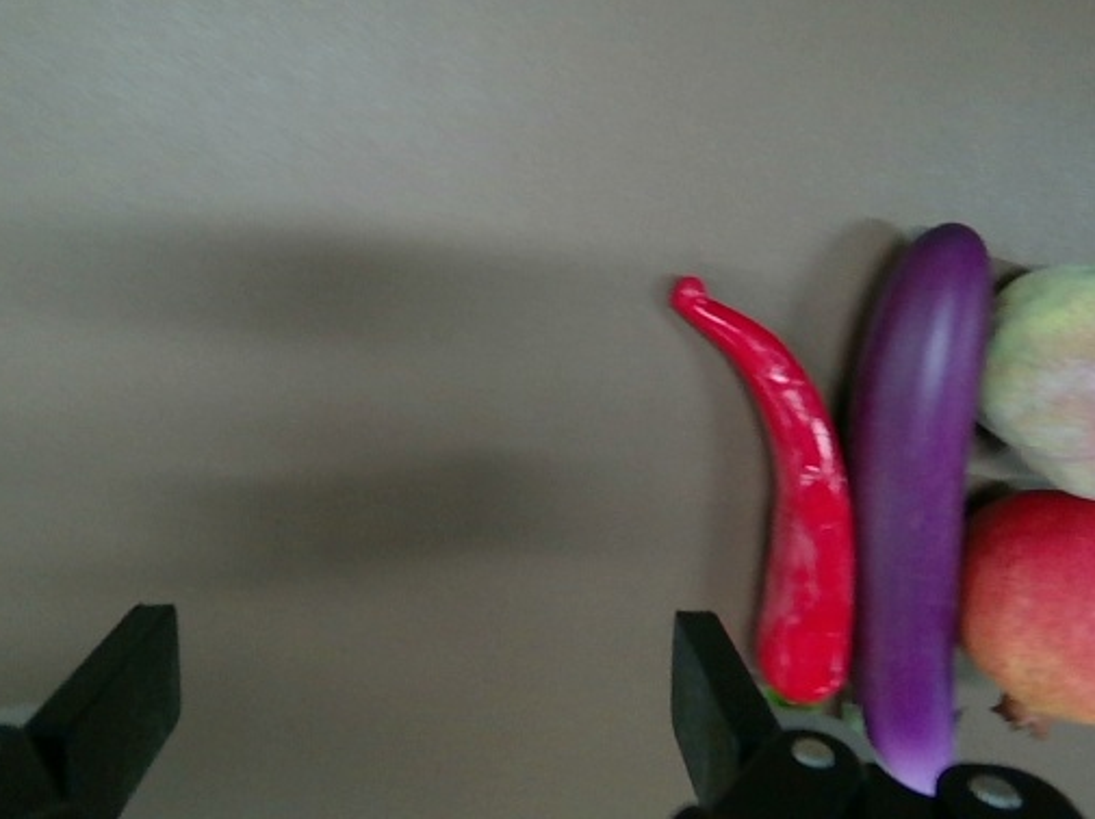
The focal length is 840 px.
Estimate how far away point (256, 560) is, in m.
0.276
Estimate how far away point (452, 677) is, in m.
0.296
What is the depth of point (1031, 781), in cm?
9.5
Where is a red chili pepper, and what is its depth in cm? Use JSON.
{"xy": [809, 575], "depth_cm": 28.9}
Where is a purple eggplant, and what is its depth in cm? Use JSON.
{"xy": [916, 386], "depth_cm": 27.6}
